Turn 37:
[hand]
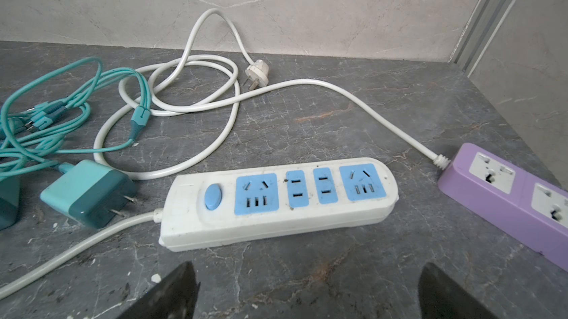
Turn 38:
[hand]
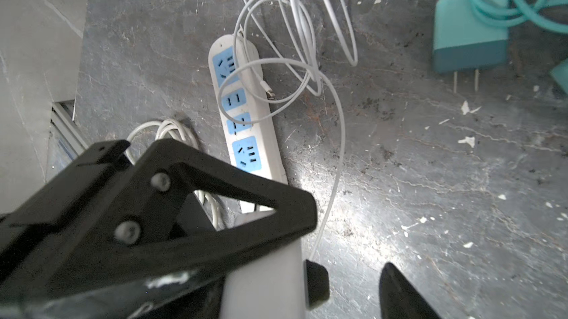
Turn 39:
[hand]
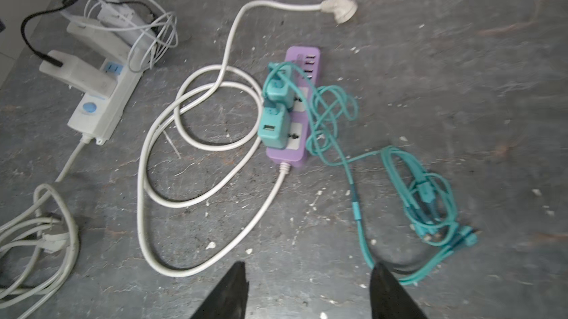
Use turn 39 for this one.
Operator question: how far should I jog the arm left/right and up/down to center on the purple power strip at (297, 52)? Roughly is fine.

0.01 metres left; 0.05 metres up.

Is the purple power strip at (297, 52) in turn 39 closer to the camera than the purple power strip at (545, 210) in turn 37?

No.

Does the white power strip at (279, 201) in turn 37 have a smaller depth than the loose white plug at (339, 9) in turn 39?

Yes.

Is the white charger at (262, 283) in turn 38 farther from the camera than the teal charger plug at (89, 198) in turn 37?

No.

